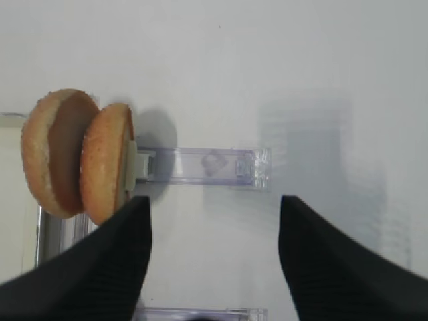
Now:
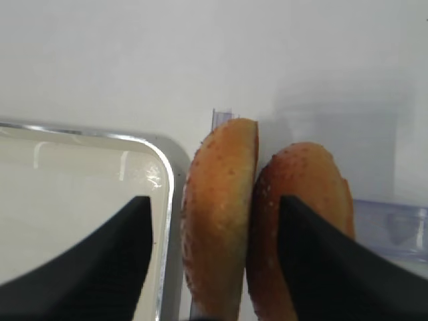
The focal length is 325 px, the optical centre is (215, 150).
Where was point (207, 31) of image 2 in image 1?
[72, 38]
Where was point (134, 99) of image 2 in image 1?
[20, 89]
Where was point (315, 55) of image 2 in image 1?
[147, 52]
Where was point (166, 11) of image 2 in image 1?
[42, 25]
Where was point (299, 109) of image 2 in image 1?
[140, 89]
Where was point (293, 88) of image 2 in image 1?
[135, 75]
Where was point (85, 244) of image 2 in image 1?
on the gripper
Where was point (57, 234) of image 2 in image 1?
out of view
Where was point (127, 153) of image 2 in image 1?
[16, 129]
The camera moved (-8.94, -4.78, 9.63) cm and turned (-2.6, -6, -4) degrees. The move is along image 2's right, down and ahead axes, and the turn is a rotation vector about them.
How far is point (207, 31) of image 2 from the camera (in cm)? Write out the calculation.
In image 1: (72, 38)
Lens distortion: small
Without the rotation = (72, 38) rotated by (2.6, 6, 4) degrees = (117, 17)
Shift in x = 117 - 207 = -90 px
Pixels from centre = 117 - 215 = -98 px
Depth = (focal length * move right - pixels from centre * move ahead) / shift = (325 * (-8.94) - (-98) * 9.63) / (-90) = (-2905.5 - (-943.74)) / (-90) = -1961.76 / (-90) = 21.8 cm
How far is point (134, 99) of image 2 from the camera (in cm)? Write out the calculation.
In image 1: (20, 89)
Lens distortion: small
Without the rotation = (20, 89) rotated by (2.6, 6, 4) degrees = (67, 66)
Shift in x = 67 - 134 = -67 px
Pixels from centre = 67 - 215 = -148 px
Depth = (focal length * move right - pixels from centre * move ahead) / shift = (325 * (-8.94) - (-148) * 9.63) / (-67) = (-2905.5 - (-1425.24)) / (-67) = -1480.26 / (-67) = 22.1 cm
